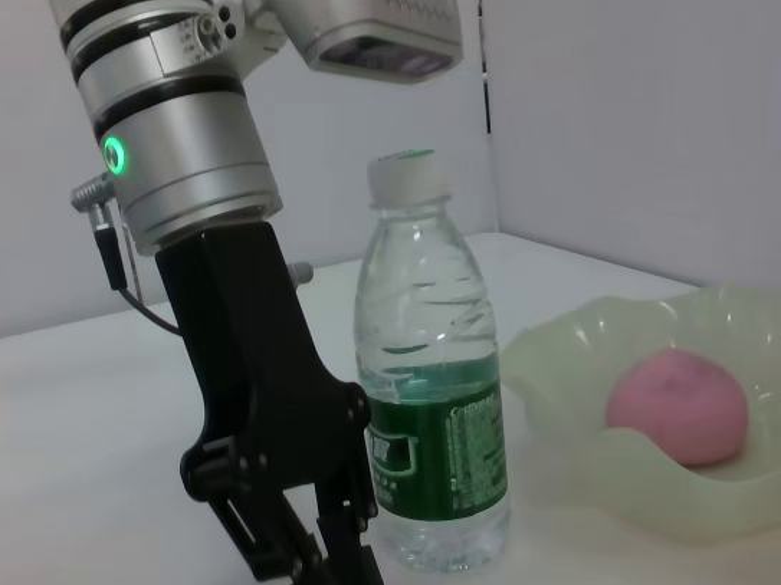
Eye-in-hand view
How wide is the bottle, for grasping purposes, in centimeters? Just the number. 5.8
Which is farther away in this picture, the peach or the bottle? peach
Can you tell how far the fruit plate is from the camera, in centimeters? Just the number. 50.1
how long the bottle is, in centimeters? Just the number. 17.8
